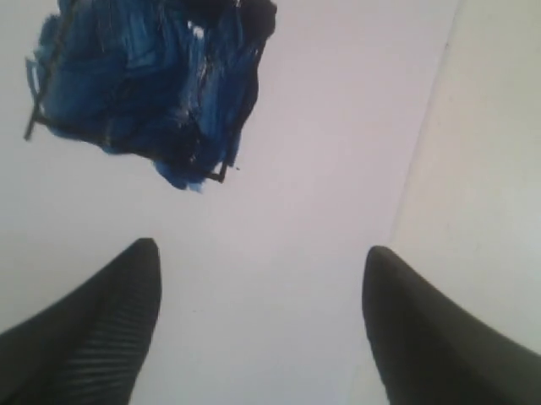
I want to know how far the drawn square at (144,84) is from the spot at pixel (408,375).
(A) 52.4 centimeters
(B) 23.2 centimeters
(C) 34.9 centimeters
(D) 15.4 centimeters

(D)

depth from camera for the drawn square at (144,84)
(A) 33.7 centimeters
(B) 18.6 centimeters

(B)

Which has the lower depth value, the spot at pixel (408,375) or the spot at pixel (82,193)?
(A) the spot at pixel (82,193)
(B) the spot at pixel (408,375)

(B)

